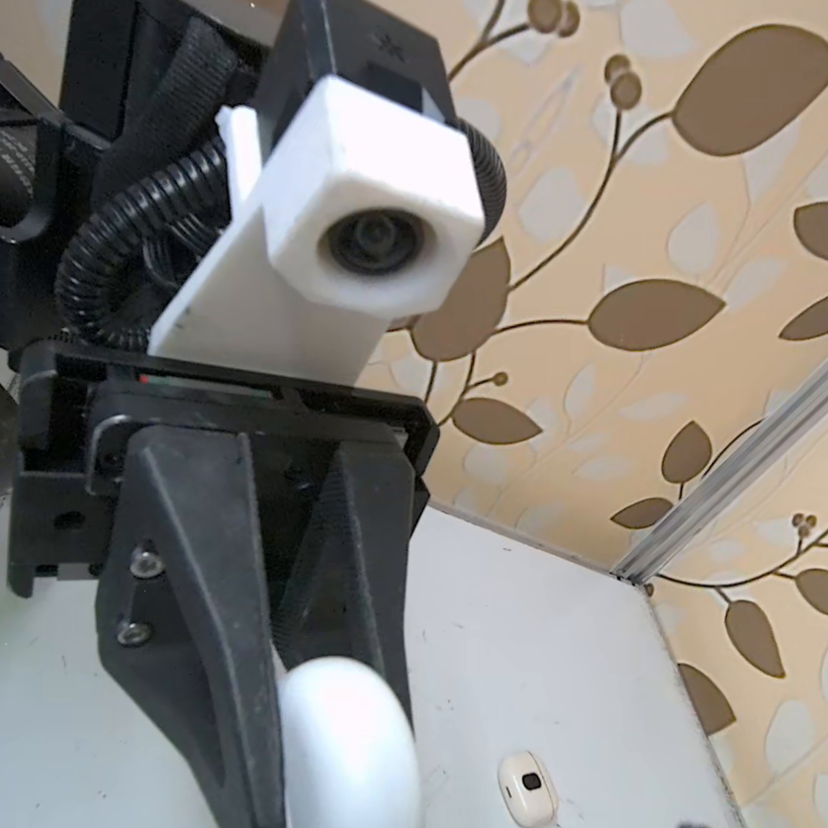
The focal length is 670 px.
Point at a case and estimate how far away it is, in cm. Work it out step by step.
Position in the image: (357, 787)
Opposite edges: (288, 808), (422, 798)
Size in the image = √((422 - 288)² + (808 - 798)²) = 134 px
Actual size ≈ 2.4 cm
Distance = focal length · actual size / size in the image = 670 · 2.4 / 134 = 12.0 cm
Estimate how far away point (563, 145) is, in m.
0.579
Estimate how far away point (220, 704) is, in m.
0.127
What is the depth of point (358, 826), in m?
0.118
